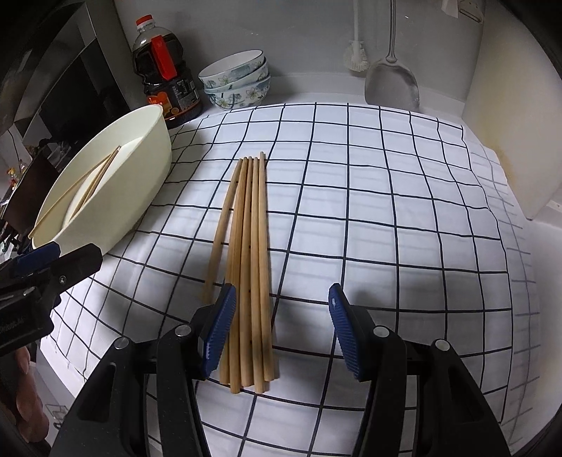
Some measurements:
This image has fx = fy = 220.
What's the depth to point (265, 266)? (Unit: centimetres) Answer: 17.3
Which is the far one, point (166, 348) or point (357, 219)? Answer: point (357, 219)
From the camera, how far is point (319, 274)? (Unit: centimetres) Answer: 16.8
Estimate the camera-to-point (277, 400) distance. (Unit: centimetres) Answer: 12.1
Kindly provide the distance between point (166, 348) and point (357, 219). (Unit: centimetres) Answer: 17.7
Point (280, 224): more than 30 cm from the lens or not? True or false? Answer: false
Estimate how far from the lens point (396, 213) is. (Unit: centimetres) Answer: 18.7
